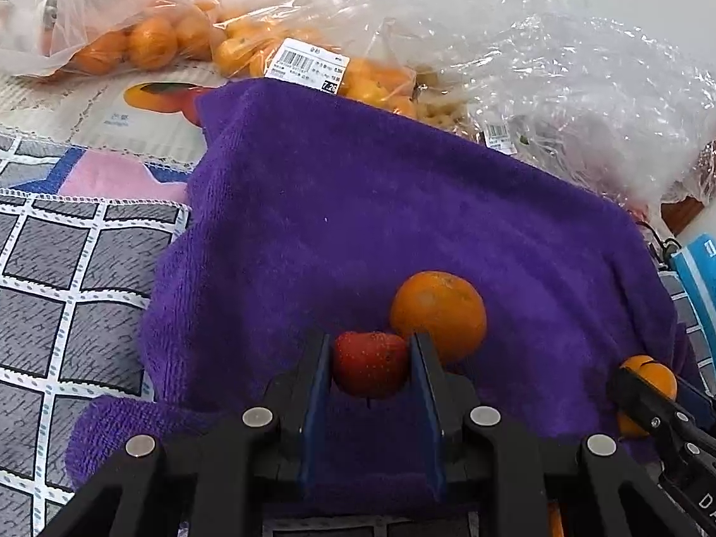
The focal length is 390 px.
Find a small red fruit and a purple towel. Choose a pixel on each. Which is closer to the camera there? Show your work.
Small red fruit: pixel (370, 365), depth ≈ 10.9 cm
Purple towel: pixel (320, 200), depth ≈ 20.1 cm
Compare the depths: 10.9 < 20.1
Closer: small red fruit
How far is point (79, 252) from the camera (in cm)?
13.3
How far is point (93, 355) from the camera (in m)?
0.109
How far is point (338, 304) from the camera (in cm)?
16.8
